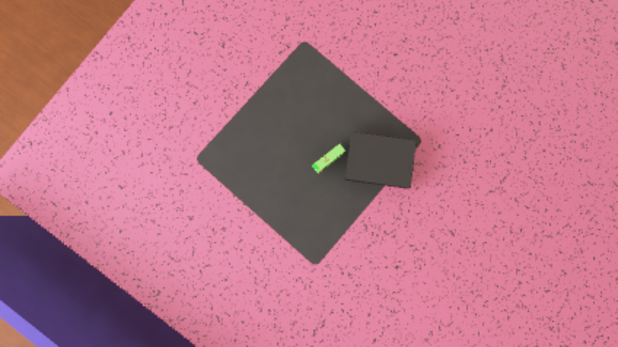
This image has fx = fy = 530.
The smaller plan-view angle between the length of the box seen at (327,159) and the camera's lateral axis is 38 deg.
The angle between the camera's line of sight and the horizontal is 85 deg.
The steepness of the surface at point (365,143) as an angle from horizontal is 0 deg.
